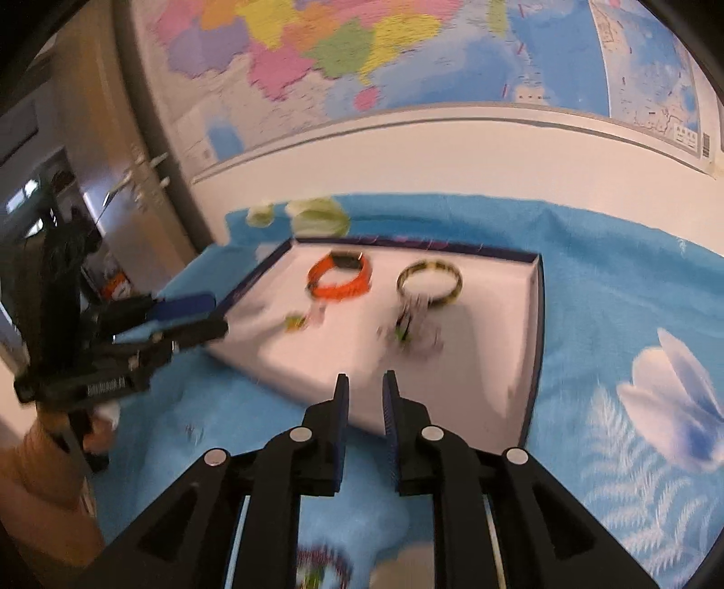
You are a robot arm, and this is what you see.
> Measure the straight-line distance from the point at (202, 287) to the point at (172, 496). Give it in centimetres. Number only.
40.2
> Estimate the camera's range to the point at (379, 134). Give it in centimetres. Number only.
28.9
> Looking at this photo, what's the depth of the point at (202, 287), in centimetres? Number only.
38.2
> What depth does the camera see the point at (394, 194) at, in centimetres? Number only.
33.6
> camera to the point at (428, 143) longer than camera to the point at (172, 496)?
Yes
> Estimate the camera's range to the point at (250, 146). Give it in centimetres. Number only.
38.5
